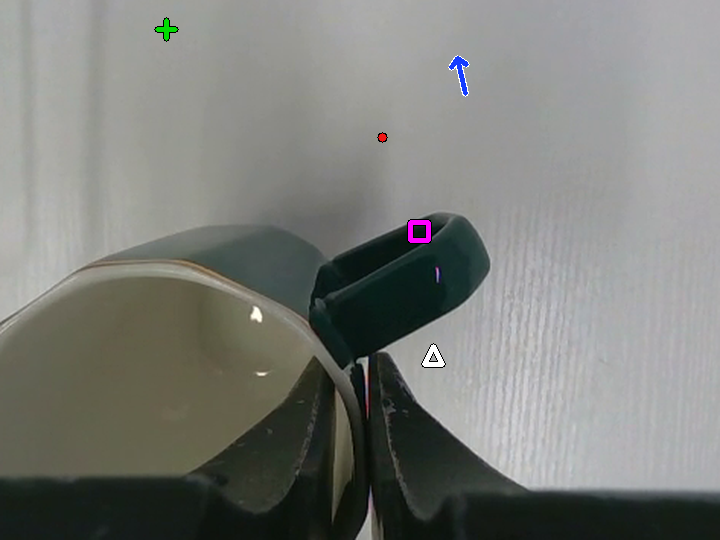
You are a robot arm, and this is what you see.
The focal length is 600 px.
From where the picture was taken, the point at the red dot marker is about 23.3 centimeters away.
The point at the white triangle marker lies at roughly 23.9 centimeters from the camera.
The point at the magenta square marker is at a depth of 12.8 centimeters.
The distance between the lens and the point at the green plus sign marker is 23.3 centimeters.
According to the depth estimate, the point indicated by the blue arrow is 22.8 centimeters from the camera.
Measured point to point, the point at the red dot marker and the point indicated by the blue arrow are 4.1 centimeters apart.
